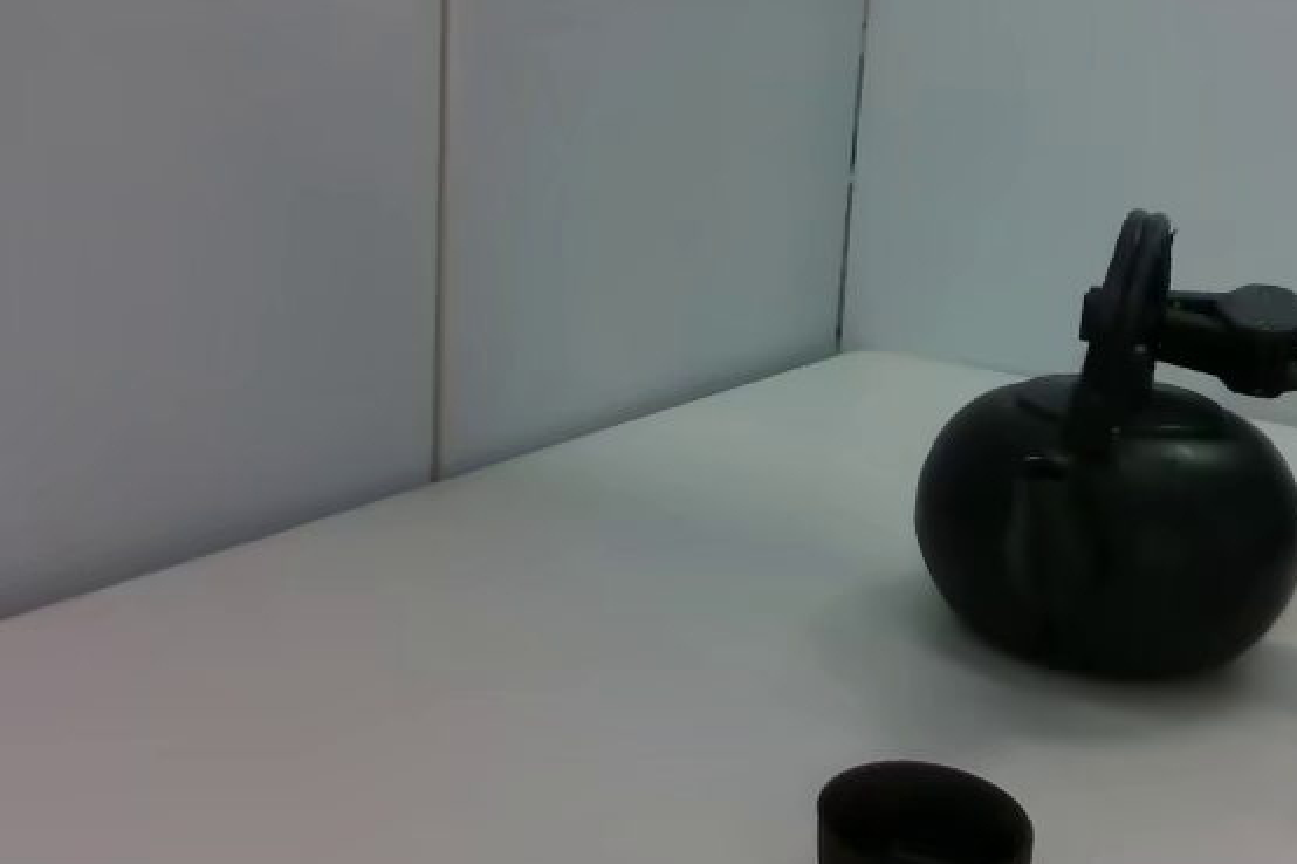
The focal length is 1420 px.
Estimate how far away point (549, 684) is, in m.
0.462
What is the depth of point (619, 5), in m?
0.719
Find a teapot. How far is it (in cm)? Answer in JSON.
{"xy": [1113, 532], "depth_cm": 44.2}
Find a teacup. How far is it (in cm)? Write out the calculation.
Position in the image: (923, 830)
Edges: (818, 827), (1031, 827)
Size in pixels = 1031 - 818 = 213 px
Physical size ≈ 5.1 cm
Depth = focal length * physical size / size in pixels = 1420 * 5.1 / 213 = 34.0 cm
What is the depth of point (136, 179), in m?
0.506
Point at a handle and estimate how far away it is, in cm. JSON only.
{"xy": [1138, 275], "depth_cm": 45.4}
